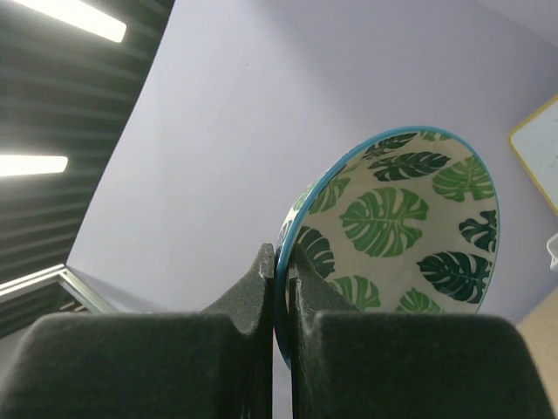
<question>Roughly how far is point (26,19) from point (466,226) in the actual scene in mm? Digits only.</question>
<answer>1950</answer>
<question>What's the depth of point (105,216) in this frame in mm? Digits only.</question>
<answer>905</answer>
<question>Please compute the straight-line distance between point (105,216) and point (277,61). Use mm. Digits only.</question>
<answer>602</answer>
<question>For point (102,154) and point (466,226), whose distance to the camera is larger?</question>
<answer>point (102,154)</answer>
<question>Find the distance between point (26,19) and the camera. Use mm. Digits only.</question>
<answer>1458</answer>
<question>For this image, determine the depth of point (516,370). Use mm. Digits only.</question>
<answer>31</answer>
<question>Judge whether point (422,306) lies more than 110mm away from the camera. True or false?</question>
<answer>true</answer>
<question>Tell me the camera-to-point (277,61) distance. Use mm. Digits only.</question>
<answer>682</answer>
